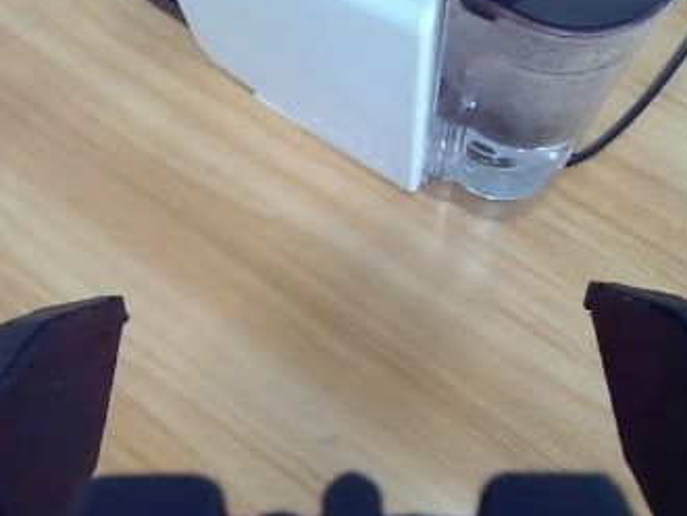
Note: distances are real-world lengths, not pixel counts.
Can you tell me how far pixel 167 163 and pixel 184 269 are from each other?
0.074m

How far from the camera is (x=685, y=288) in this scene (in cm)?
35.6

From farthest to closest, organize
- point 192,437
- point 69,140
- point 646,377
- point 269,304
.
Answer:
point 69,140
point 269,304
point 192,437
point 646,377

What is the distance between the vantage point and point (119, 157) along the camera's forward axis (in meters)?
0.411

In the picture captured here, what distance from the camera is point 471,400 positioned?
0.342 metres

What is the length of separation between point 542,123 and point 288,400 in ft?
0.644

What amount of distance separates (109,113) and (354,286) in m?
0.202

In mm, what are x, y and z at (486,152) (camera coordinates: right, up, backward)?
(72, 52, -318)

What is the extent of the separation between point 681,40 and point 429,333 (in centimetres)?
25.2

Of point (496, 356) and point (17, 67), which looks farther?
point (17, 67)

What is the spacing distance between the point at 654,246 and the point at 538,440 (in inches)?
5.34

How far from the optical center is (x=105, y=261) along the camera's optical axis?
1.267ft

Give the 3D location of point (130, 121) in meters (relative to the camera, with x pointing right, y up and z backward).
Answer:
(-0.139, 0.088, -0.419)

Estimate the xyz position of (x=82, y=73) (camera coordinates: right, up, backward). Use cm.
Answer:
(-17.5, 12.3, -43.4)

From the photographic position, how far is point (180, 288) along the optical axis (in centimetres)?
37.6

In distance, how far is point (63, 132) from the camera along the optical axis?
1.377ft

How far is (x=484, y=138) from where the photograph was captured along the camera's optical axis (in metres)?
0.306

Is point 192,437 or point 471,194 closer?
point 192,437

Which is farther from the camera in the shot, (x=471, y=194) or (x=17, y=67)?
(x=17, y=67)

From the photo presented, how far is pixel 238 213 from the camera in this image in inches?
15.41

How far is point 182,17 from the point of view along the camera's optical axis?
443 millimetres

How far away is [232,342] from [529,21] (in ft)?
0.758

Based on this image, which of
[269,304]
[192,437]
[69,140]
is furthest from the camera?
[69,140]
